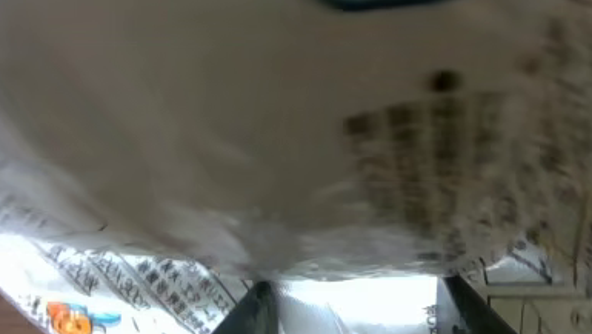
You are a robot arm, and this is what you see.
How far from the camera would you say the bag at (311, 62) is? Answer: 7.9cm
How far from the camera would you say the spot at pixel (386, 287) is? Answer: 10.5cm
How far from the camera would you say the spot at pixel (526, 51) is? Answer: 7.4cm
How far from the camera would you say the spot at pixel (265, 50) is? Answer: 7.9cm
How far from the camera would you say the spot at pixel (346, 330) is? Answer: 11.0cm
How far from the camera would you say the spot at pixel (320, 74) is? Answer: 8.0cm
